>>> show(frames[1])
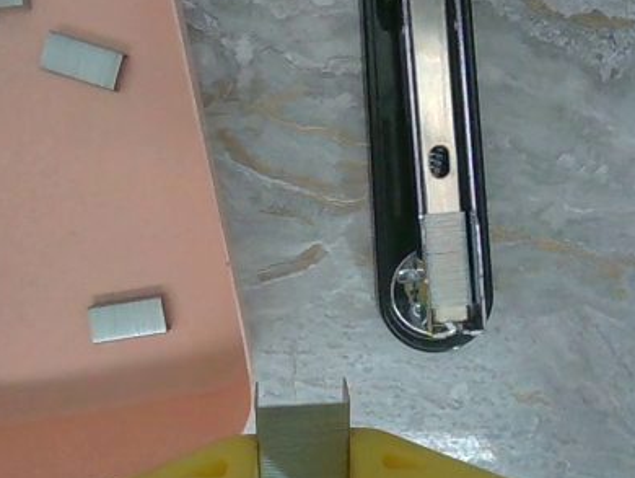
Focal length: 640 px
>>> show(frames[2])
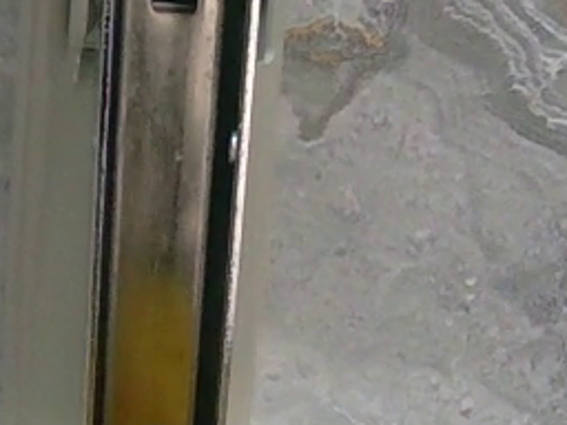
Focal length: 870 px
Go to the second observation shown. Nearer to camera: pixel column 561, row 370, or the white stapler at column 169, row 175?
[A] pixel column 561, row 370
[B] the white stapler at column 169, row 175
B
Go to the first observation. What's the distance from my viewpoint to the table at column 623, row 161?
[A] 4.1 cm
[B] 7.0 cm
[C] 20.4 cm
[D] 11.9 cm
C
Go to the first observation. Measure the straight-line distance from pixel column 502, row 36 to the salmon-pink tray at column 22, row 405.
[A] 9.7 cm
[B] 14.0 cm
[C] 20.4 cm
C
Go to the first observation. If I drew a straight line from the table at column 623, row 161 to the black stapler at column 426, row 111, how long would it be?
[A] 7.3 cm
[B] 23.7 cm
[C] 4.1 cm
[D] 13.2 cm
A
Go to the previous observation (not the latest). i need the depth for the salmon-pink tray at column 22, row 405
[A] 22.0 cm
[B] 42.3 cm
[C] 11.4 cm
A
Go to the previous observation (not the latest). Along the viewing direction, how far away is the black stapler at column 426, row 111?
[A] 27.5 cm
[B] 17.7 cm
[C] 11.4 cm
B
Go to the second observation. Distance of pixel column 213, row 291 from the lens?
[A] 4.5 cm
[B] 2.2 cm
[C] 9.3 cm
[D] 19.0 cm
C
